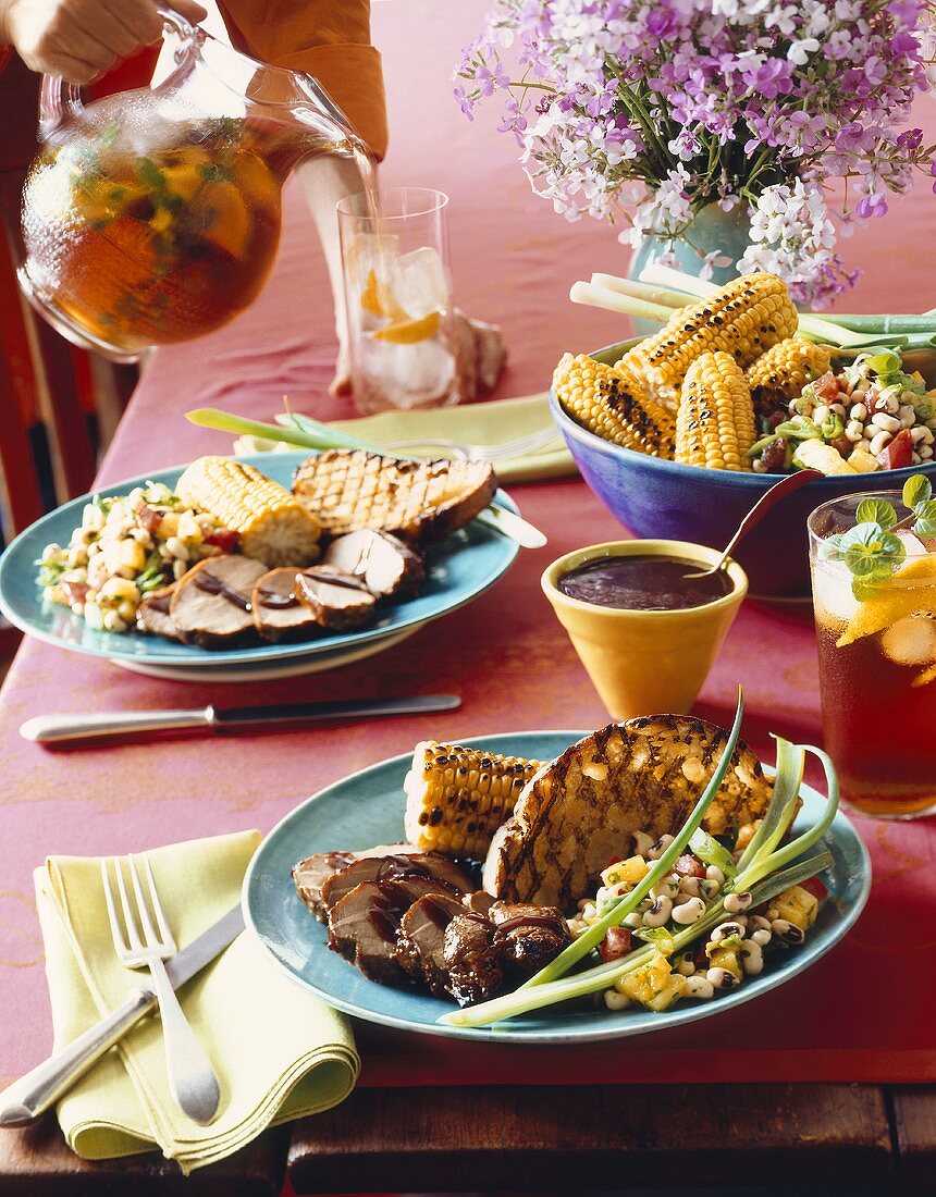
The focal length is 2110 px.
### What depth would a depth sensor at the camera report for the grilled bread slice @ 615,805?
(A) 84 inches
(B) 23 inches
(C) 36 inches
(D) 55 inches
(C) 36 inches

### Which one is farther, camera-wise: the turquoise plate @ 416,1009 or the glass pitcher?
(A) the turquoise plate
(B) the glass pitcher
(B) the glass pitcher

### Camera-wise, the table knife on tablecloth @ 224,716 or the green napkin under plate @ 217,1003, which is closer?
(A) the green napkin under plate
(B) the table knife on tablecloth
(A) the green napkin under plate

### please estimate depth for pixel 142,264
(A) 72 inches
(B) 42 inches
(B) 42 inches

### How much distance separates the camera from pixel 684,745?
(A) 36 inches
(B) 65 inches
(A) 36 inches

